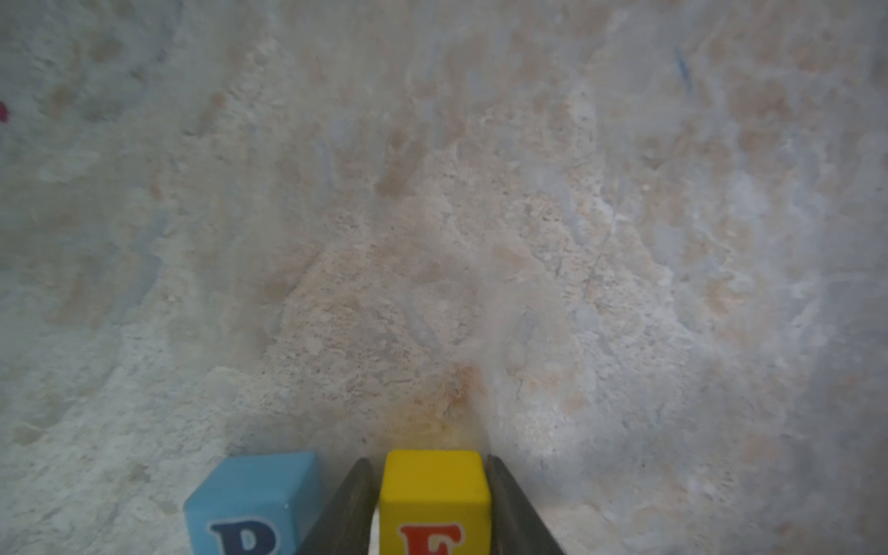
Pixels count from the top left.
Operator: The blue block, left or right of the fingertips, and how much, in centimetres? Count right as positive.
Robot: -4.5
